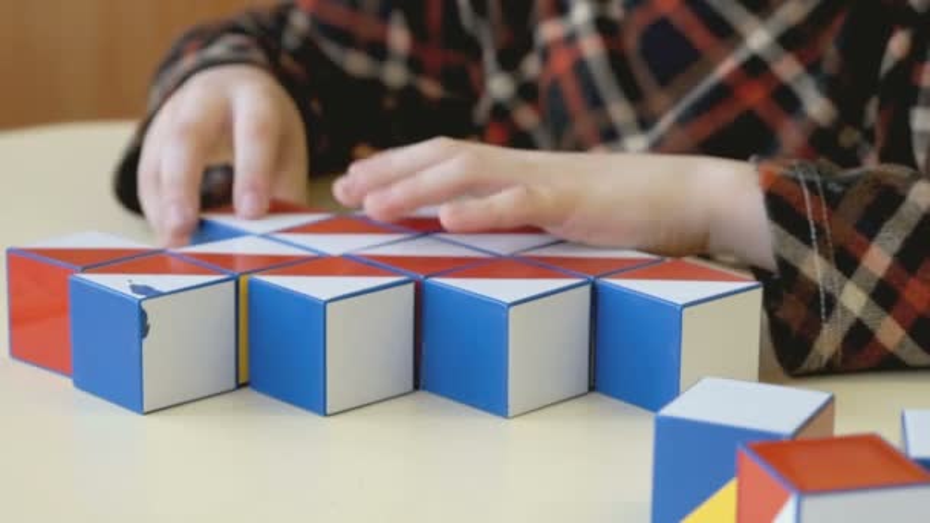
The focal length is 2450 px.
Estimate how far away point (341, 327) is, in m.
0.676
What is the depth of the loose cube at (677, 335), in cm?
67.9
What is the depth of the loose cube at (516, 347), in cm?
67.7
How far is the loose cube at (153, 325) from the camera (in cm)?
67.3
